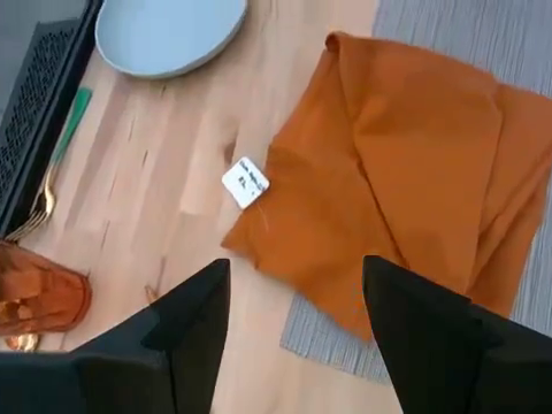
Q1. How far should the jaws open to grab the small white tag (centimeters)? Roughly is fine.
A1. About 4 cm

